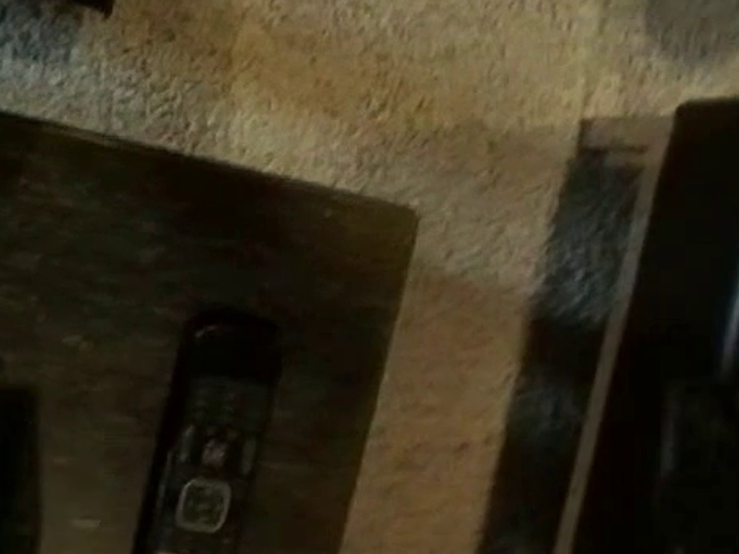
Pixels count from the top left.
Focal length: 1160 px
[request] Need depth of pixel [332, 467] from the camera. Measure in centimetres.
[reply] The camera is 68cm from pixel [332, 467].
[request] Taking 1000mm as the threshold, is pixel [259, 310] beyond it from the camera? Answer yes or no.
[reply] no
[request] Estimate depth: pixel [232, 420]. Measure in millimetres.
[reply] It's about 631mm away.
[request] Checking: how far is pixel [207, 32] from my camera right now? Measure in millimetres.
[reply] Depth: 1062mm.
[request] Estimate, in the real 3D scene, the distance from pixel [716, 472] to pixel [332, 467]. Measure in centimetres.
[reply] roughly 53cm
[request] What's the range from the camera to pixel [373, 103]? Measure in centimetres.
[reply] Around 113cm.
